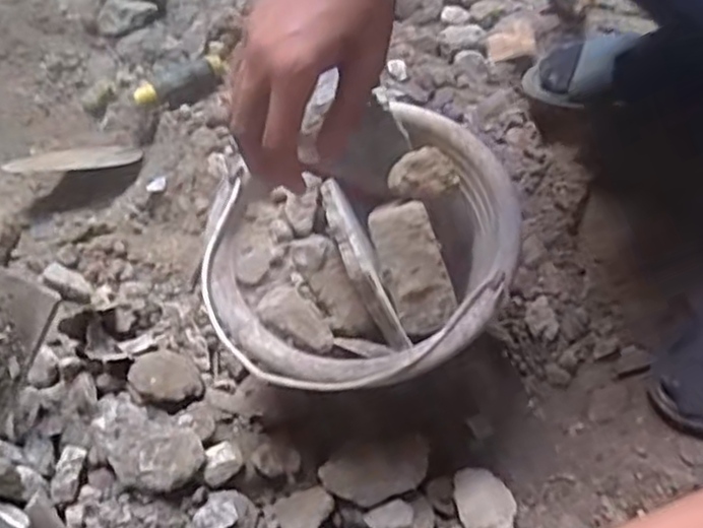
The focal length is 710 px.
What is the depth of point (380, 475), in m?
0.580
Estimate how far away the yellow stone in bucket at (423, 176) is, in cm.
58.7
